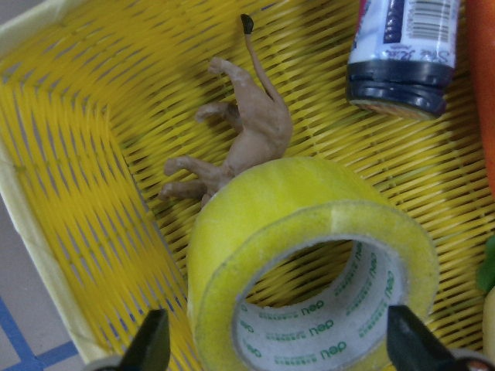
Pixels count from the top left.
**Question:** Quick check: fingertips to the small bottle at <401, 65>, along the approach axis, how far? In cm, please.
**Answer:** 1.2 cm

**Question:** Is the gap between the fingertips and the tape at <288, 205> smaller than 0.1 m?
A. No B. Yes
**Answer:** B. Yes

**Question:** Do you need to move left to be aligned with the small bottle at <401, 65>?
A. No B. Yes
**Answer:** A. No

